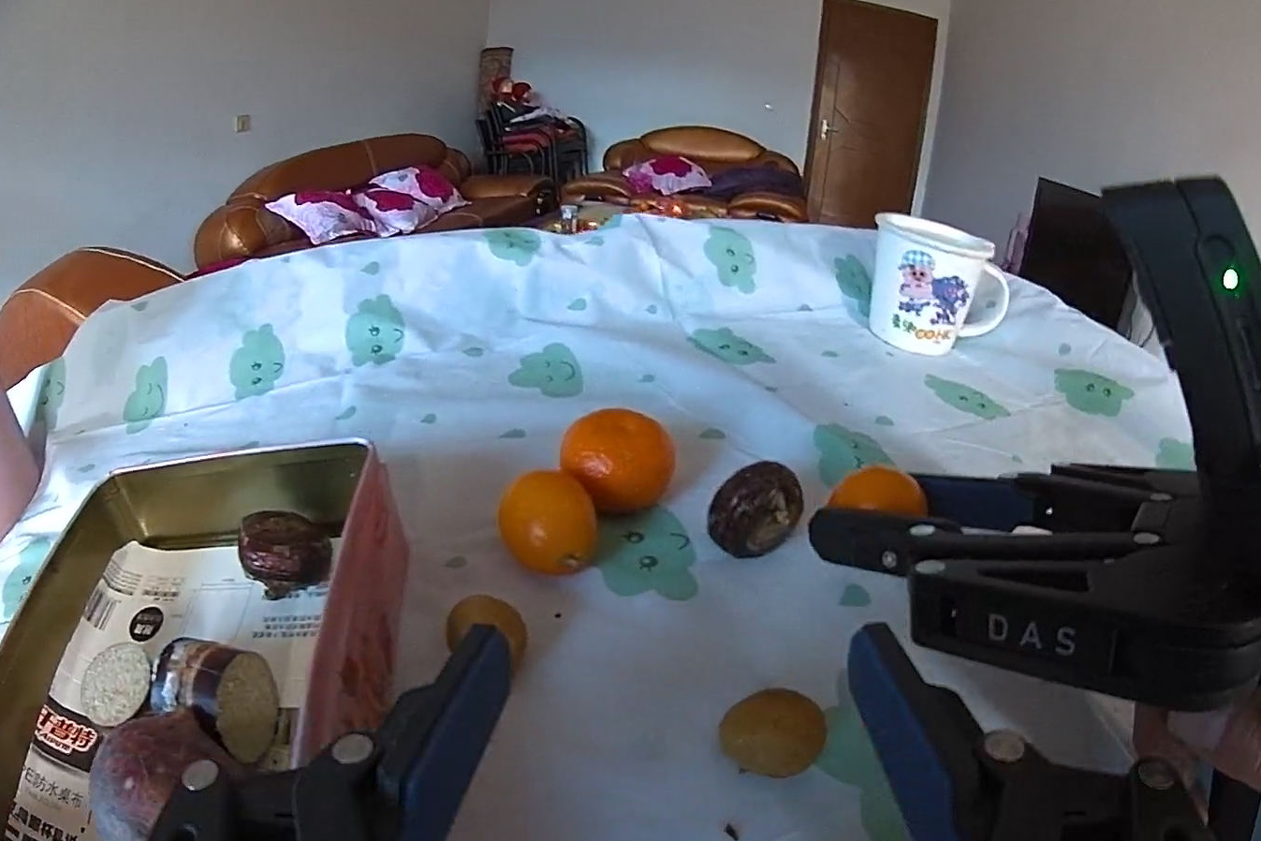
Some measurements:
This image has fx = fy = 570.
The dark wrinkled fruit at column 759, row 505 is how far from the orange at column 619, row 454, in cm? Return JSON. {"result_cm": 5.9}
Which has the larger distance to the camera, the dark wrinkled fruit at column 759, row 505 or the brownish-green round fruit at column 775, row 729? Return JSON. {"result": "dark wrinkled fruit"}
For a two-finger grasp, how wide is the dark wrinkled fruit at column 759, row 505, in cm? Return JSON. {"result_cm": 3.9}
